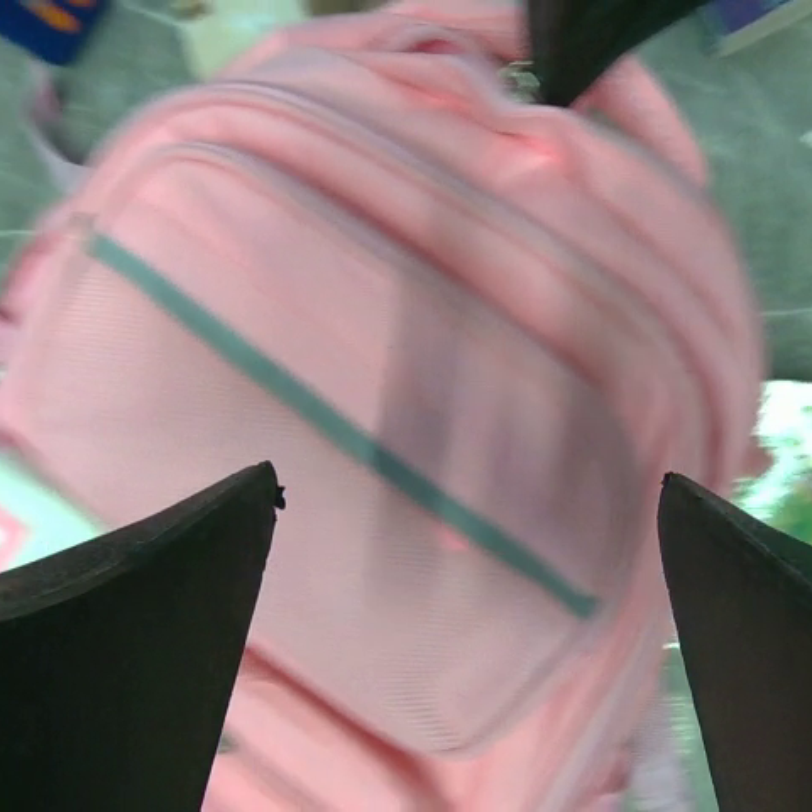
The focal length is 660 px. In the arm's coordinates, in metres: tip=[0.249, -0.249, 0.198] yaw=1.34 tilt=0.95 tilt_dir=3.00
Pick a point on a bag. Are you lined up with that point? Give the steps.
Bag: pixel (455, 300)
Spot straight below the gripper: (497, 479)
Gap right in the image: about -0.013 m
Gap up in the image: about 0.055 m
Image right, in the arm's axes = (cos(yaw), sin(yaw)) = (cos(1.34), sin(1.34)) = (0.229, 0.973)
Image up, in the arm's axes = (-sin(yaw), cos(yaw)) = (-0.973, 0.229)
Move = gap right * image right + gap up * image up = -0.013 * (0.229, 0.973) + 0.055 * (-0.973, 0.229) = (-0.056, 0.000) m
New position = tip + move = (0.249, -0.249) + (-0.056, 0.000) = (0.193, -0.249) m
Distance to move = sqrt((-0.056)^2 + 0.000^2) = 0.056 m
Lined up (within 0.02 m)? 0.056 >= 0.02, so no
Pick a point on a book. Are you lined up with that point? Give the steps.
Book: pixel (738, 24)
Spot straight below the gripper: (497, 479)
Gap right in the image: about 0.100 m
Gap up in the image: about 0.213 m
Image right, in the arm's axes = (cos(yaw), sin(yaw)) = (cos(1.34), sin(1.34)) = (0.229, 0.973)
Image up, in the arm's axes = (-sin(yaw), cos(yaw)) = (-0.973, 0.229)
Move = gap right * image right + gap up * image up = 0.100 * (0.229, 0.973) + 0.213 * (-0.973, 0.229) = (-0.184, 0.146) m
New position = tip + move = (0.249, -0.249) + (-0.184, 0.146) = (0.065, -0.103) m
Distance to move = sqrt((-0.184)^2 + 0.146^2) = 0.235 m
Lined up (within 0.02 m)? 0.235 >= 0.02, so no
